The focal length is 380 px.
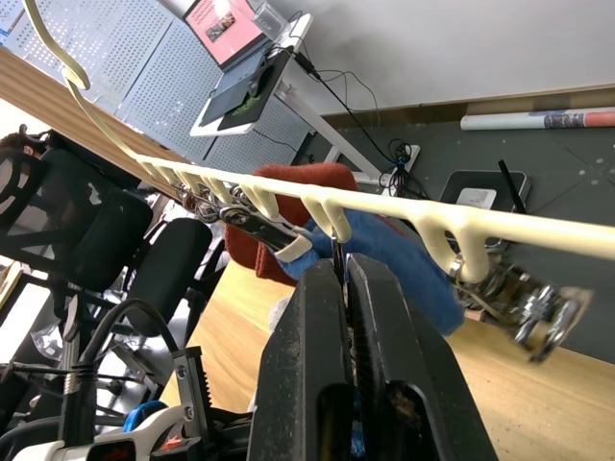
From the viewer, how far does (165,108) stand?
1.580 metres

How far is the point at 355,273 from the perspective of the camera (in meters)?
0.086

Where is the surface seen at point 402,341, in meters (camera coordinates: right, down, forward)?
(0.016, 0.020, 0.065)

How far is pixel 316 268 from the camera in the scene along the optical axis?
0.086 meters

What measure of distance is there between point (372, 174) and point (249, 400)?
0.985 metres

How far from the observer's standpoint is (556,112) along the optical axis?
3.406ft

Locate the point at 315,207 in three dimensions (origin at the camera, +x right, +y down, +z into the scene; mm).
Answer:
(2, -5, 96)

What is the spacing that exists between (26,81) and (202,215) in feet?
1.243

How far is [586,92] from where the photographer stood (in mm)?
957

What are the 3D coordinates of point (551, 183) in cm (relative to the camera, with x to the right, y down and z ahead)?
(65.7, -12.1, 100.5)

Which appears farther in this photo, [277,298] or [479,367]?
[277,298]

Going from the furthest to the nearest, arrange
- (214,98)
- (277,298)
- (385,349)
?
(214,98) → (277,298) → (385,349)

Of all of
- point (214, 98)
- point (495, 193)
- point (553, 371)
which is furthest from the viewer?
point (214, 98)

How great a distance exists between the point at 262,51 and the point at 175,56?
0.543m

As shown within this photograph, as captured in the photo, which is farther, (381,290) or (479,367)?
(479,367)

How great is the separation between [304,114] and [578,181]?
30.59 inches

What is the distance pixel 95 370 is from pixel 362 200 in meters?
0.159

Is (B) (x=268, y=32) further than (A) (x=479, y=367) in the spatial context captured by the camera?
Yes

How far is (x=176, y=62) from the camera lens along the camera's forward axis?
5.070 ft

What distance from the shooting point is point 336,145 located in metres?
1.229

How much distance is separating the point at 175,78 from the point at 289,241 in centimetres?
165.1

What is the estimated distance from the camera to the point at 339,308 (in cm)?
7.2

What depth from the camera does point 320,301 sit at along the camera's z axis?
0.241 feet
